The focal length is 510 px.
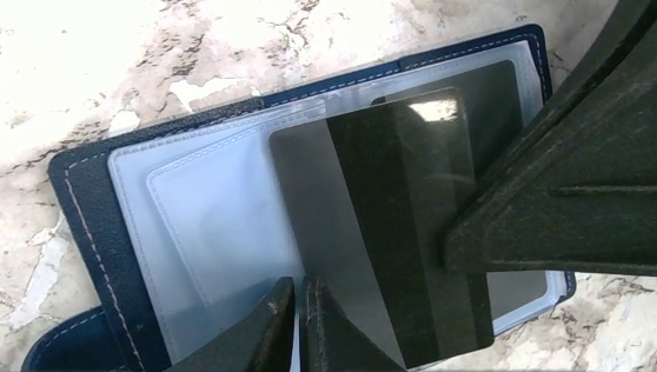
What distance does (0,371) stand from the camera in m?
0.127

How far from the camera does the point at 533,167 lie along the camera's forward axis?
0.451 ft

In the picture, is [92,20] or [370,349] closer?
[370,349]

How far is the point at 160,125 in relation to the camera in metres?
0.135

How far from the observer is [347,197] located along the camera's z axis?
151 mm

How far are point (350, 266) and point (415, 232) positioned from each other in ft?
0.077

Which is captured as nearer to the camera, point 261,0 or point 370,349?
point 370,349

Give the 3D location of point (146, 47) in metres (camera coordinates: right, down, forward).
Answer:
(-0.047, -0.036, 0.135)

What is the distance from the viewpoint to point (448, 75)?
0.164 metres

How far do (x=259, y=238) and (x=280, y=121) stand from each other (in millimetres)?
33

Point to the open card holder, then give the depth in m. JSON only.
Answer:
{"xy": [86, 218], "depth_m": 0.128}

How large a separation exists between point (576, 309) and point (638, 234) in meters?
0.079

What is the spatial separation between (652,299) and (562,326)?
0.055 meters

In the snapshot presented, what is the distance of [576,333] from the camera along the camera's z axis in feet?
0.689

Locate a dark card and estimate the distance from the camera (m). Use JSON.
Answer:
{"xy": [396, 230], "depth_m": 0.157}

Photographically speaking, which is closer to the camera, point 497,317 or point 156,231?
point 156,231

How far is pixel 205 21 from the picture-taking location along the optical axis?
0.140 m

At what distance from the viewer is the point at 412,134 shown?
156mm

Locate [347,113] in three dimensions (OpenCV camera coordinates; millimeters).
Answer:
(6, -21, 149)
